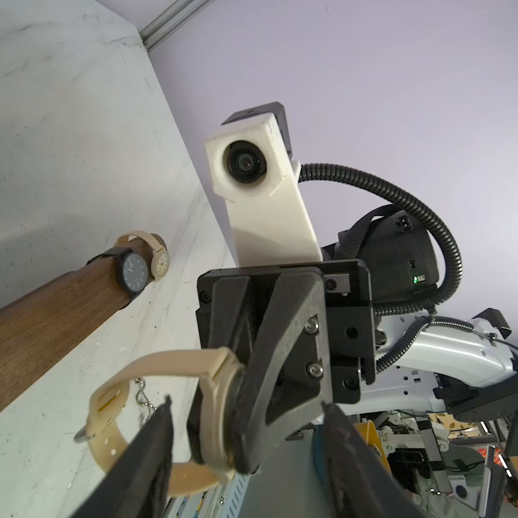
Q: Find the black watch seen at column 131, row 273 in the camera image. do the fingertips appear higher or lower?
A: In the camera image, the fingertips appear lower than the black watch seen at column 131, row 273.
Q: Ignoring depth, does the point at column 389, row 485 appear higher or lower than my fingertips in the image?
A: The point at column 389, row 485 is lower in the image.
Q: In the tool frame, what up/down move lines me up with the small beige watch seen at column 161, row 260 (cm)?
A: Move 7.3 cm down.
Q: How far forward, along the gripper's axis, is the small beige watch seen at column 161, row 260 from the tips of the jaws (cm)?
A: Something like 24.4 cm.
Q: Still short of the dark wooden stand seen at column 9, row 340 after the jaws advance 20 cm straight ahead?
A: No.
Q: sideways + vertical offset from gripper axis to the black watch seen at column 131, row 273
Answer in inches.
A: In the gripper frame, pointing the fingers straight at the black watch seen at column 131, row 273 calls for a shift of 4.9 in to the left and 2.5 in down.
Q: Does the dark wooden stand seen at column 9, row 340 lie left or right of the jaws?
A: Left, I think.
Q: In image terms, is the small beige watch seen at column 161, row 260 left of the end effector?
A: Yes.
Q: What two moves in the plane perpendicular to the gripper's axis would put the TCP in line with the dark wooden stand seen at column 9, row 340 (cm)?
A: Move the gripper 16.3 cm to the left and 4.8 cm down.
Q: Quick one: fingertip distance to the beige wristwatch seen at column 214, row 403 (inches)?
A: About 0.6 in straight-line.
